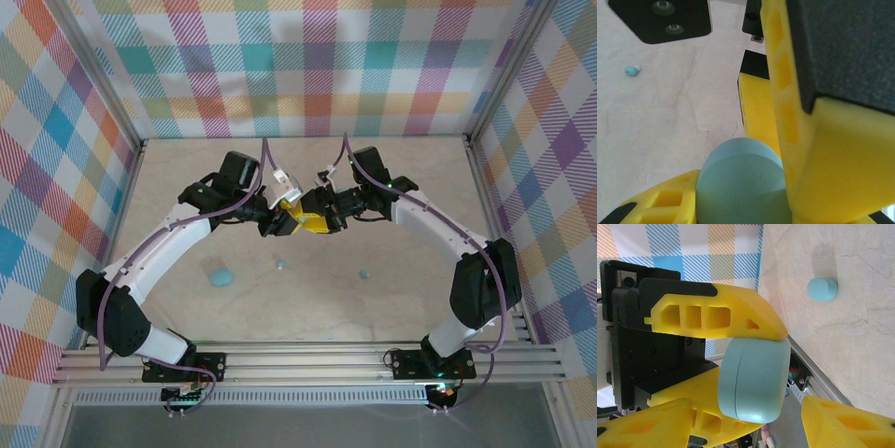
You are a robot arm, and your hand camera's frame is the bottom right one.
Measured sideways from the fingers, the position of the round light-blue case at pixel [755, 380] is 0.3 centimeters to the right.
